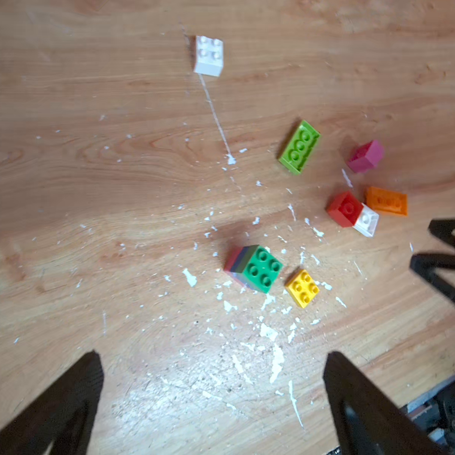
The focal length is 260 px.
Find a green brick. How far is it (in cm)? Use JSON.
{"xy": [261, 268], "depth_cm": 24.2}
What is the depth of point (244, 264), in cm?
24.3
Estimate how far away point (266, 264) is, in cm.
24.3
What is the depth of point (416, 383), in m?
0.346
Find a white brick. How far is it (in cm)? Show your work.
Position in the image: (208, 55)
Endpoints: (195, 55), (223, 56)
Span in the image = √((223 - 195)² + (56 - 55)²) = 28 px
Actual span ≈ 3.3 cm
Distance from the camera = focal length · actual span / span in the image = 260 · 3.3 / 28 = 30.6 cm
